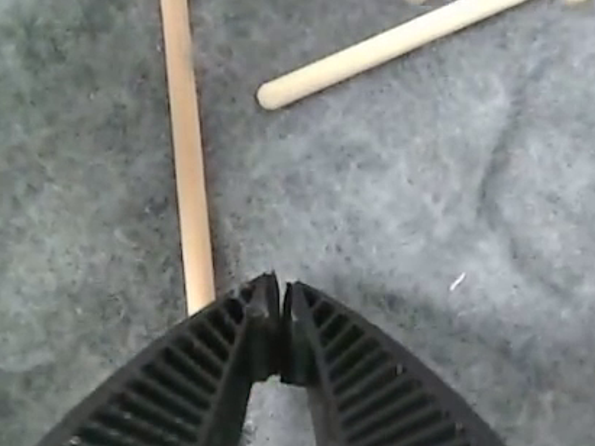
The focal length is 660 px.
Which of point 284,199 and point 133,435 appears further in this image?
point 284,199

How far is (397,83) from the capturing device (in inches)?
5.49

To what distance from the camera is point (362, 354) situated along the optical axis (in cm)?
10.7

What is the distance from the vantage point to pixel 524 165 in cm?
13.5

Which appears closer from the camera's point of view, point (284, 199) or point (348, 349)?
point (348, 349)

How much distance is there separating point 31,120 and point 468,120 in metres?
0.095

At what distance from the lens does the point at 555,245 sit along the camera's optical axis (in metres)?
0.133

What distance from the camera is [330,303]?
0.384 ft

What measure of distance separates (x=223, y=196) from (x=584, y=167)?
0.075 metres

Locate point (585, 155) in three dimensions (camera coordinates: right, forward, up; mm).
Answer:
(59, 134, 14)

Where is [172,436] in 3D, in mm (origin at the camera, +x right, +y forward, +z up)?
(-17, 90, -28)

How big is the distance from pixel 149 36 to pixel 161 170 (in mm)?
30

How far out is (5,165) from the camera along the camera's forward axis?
0.145 m

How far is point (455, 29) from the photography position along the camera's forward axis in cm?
13.9

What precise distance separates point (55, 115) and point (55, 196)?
0.060ft

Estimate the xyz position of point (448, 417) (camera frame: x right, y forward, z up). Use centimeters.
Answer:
(2.1, 9.1, -2.6)

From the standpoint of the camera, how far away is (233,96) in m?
0.143

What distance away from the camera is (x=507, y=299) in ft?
0.437

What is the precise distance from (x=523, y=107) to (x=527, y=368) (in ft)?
0.174

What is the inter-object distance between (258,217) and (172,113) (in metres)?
0.029
